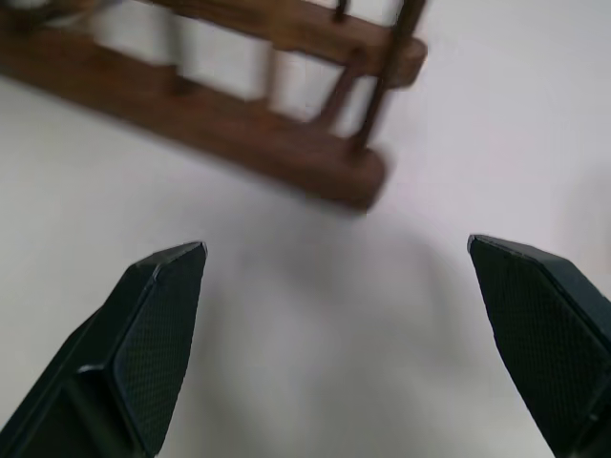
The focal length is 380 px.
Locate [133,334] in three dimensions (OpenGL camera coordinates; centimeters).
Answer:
(-2.8, -1.7, -6.2)

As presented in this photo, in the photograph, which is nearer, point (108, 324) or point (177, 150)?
point (108, 324)

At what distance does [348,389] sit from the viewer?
0.105 metres

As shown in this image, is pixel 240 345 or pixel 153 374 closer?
pixel 153 374

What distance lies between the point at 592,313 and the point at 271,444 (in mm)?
77

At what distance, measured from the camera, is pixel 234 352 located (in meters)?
0.107

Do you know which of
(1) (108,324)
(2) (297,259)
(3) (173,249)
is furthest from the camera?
(2) (297,259)

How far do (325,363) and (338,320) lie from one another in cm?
1.4

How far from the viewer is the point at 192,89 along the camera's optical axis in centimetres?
15.8

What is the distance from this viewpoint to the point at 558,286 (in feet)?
0.223

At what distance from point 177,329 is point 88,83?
12.4cm

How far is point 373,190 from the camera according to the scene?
0.459ft

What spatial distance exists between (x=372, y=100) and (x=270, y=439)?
105 mm

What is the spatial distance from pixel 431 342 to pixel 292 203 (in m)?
0.067

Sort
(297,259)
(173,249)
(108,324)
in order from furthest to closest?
(297,259) > (173,249) > (108,324)

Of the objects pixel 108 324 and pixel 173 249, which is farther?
pixel 173 249

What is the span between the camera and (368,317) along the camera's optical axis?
11.8cm

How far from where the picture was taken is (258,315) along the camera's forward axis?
11.5cm

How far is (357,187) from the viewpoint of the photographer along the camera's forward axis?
141 mm

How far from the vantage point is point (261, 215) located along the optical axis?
0.446 feet

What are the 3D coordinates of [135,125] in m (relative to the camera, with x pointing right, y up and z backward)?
(-0.068, 0.042, -0.154)

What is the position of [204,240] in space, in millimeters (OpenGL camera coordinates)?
(-32, -4, -126)

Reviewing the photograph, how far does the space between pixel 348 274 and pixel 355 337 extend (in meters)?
0.022
